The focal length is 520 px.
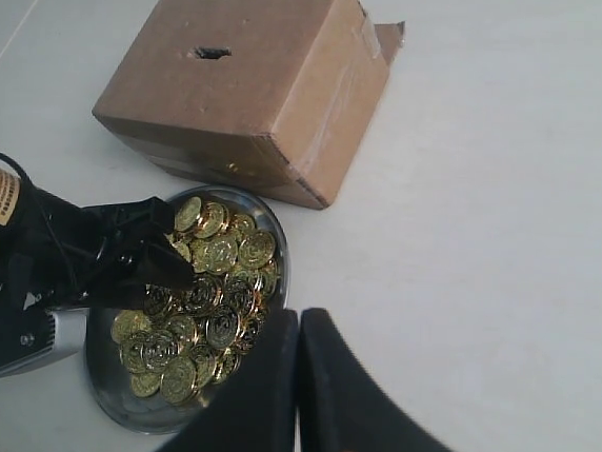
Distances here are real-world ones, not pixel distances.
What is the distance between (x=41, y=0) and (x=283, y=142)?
0.764 meters

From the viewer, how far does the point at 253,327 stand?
38.7 centimetres

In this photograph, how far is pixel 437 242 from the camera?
0.359m

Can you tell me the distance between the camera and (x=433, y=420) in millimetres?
314

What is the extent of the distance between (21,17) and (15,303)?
2.561ft

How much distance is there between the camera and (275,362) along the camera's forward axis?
0.091 metres

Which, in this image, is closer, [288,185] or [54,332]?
[54,332]

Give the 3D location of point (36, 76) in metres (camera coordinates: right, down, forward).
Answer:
(-0.389, -0.220, 0.756)

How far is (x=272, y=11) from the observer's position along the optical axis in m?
0.378

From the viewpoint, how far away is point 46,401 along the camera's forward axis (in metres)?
0.467

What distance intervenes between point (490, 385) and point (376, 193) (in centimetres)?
15.6

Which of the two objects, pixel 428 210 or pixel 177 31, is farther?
pixel 177 31

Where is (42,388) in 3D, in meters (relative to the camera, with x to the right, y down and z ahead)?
(-0.233, 0.146, 0.477)

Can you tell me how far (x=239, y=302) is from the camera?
1.316 ft

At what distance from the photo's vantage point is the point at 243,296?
15.82 inches

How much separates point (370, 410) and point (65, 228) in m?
0.285

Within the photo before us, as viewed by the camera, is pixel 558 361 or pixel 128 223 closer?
pixel 558 361

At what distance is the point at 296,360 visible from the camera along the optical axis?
9.6cm

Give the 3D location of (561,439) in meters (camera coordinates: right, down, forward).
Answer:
(0.137, 0.112, 0.282)

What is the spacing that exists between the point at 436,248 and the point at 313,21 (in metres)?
0.177

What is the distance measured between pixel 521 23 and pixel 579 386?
0.891 ft

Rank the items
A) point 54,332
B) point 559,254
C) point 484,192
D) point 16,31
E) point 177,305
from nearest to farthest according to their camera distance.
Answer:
point 54,332 < point 559,254 < point 484,192 < point 177,305 < point 16,31

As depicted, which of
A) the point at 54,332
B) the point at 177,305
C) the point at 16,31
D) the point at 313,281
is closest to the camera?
the point at 54,332
